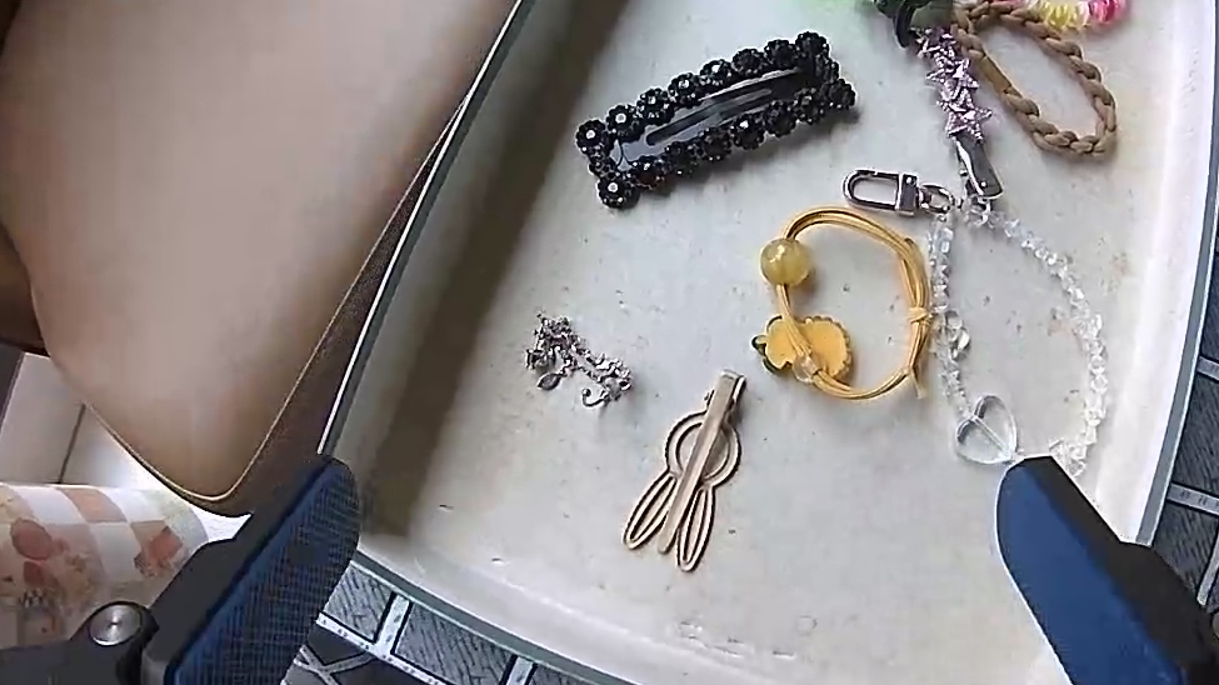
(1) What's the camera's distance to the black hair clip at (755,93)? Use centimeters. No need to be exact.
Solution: Maybe 22 cm.
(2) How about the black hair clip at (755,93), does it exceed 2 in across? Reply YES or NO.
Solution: NO.
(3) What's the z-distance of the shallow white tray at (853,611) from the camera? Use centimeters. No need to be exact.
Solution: Somewhere near 19 cm.
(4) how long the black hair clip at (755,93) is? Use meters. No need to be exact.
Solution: 0.08 m.
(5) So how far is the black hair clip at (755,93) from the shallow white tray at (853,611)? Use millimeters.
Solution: ~151 mm
